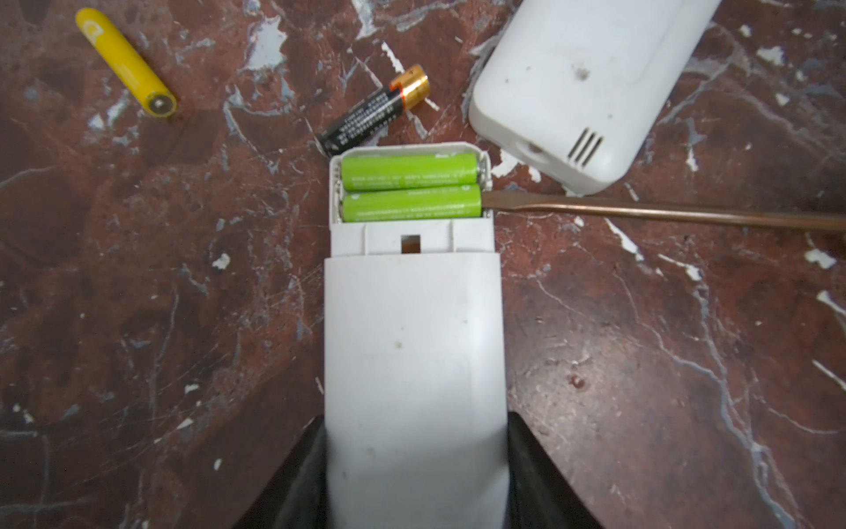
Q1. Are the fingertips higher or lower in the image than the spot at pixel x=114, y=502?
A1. Higher.

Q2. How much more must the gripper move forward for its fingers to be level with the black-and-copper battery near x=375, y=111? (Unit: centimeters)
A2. 4.8 centimeters.

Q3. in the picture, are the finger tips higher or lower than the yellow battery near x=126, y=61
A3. Lower.

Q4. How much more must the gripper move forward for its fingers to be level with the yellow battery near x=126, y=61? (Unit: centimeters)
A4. 6.6 centimeters.

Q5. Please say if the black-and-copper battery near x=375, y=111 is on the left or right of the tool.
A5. Left.

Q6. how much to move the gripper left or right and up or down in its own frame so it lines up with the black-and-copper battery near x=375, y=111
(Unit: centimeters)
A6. Left by 1.4 centimeters / up by 8.6 centimeters.

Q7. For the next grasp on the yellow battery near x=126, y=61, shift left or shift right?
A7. Left.

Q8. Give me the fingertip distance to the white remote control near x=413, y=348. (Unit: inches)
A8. 1.2 inches.

